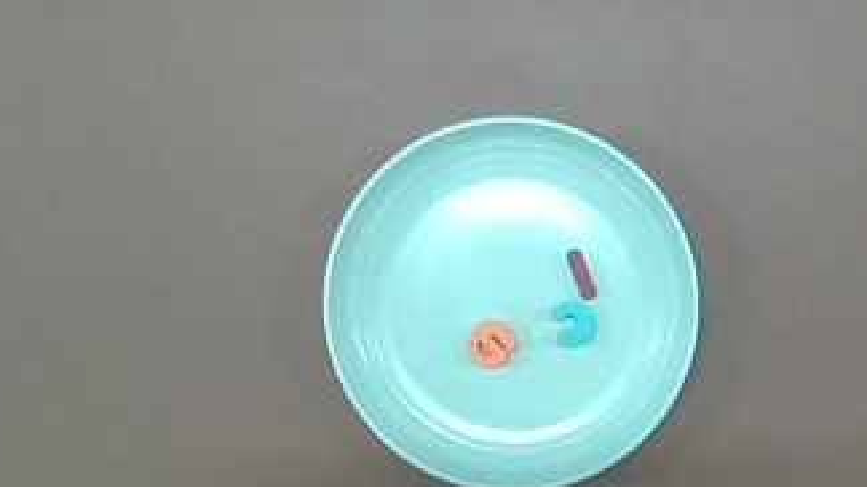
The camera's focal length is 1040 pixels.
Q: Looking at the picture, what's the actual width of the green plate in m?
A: 0.198
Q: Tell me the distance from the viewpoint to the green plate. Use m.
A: 0.554
